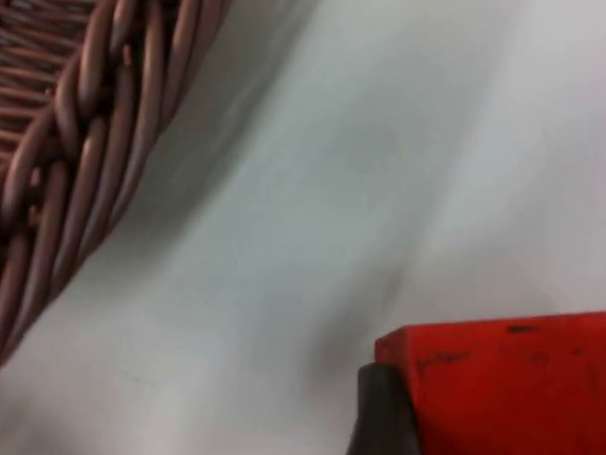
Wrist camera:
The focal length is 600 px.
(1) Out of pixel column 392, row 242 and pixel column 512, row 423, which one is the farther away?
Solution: Pixel column 392, row 242
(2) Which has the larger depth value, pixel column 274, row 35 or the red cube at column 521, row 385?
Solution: Pixel column 274, row 35
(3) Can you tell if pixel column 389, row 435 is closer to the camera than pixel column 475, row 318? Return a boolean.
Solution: True
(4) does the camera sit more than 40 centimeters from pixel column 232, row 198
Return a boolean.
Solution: False
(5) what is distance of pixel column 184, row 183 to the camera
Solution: Roughly 15.8 centimeters
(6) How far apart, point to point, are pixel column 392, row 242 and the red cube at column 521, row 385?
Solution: Roughly 6.2 centimeters
